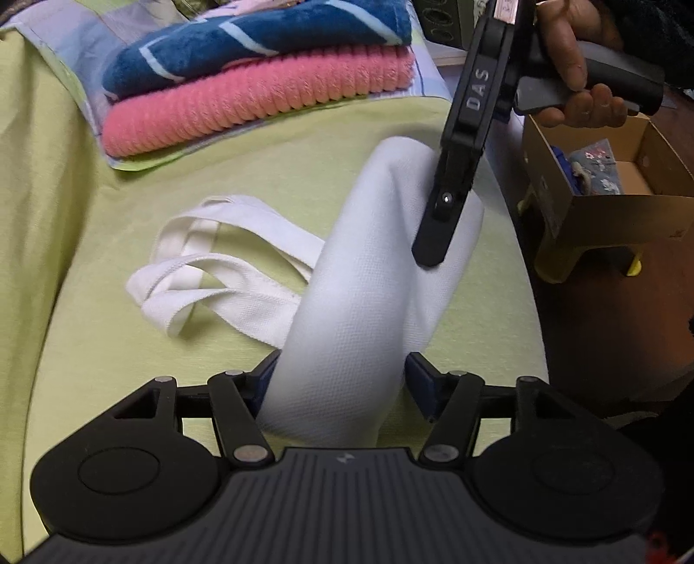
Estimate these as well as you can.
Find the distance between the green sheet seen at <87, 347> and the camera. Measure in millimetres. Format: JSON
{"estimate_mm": 258}

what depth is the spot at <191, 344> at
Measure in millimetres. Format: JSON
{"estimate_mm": 222}

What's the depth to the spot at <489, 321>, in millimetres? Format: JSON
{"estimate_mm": 187}

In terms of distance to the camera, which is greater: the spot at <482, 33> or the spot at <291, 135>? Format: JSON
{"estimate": "spot at <291, 135>"}

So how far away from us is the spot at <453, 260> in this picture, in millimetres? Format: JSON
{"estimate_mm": 189}

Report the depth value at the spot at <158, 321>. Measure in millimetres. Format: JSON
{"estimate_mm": 190}

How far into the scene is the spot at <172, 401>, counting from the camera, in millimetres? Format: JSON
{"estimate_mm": 75}

